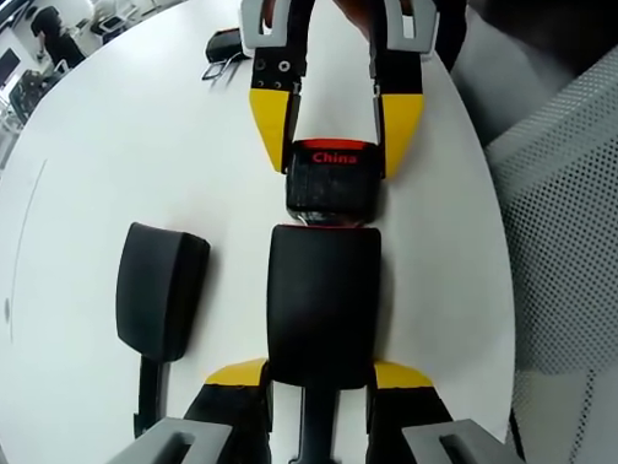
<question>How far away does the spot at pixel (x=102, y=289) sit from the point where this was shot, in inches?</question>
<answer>about 6.1 inches</answer>
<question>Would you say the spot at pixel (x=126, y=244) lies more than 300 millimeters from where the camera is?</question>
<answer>no</answer>
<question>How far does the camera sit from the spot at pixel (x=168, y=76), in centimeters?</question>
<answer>about 22.8 centimeters</answer>
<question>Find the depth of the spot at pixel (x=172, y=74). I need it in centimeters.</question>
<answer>about 22.9 centimeters</answer>
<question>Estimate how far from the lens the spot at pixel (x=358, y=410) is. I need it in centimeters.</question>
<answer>about 11.5 centimeters</answer>
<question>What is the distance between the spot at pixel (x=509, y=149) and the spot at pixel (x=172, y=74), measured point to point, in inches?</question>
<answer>about 13.4 inches</answer>
